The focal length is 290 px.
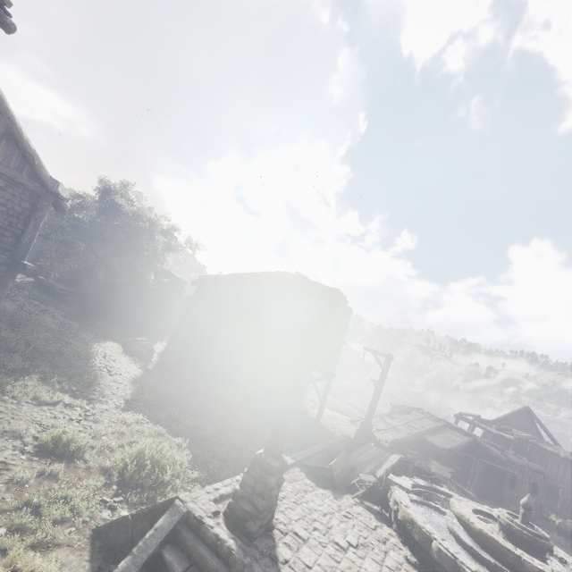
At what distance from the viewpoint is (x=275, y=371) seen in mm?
21297

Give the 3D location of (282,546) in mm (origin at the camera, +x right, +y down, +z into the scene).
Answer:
(-56, 4701, 5160)

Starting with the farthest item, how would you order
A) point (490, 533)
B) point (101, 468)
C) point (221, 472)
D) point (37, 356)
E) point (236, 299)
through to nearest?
point (236, 299) → point (37, 356) → point (221, 472) → point (101, 468) → point (490, 533)

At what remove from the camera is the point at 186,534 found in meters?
4.72

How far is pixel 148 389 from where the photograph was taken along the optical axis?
1355 centimetres

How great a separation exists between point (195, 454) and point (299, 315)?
1143 cm

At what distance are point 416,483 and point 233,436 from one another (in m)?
7.65

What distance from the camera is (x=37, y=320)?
586 inches

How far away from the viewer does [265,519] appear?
528cm

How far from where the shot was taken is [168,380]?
16.5 meters

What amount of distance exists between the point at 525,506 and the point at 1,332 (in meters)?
19.1

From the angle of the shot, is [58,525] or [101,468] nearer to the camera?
[58,525]

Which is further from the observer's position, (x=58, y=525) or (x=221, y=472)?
(x=221, y=472)

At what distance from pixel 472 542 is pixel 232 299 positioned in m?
19.0

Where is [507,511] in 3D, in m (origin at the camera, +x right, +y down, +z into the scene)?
(5.92, 6.04, 7.65)

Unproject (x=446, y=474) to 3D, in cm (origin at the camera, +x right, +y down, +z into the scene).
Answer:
(1069, 1254, 1906)

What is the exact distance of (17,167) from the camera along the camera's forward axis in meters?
9.98

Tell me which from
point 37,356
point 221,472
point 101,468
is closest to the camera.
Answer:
point 101,468

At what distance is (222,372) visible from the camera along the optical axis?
24656mm

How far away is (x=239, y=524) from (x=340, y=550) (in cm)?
224

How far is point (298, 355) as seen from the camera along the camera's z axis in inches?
870

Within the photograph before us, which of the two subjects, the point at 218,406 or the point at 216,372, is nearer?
the point at 218,406

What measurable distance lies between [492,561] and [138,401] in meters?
12.8
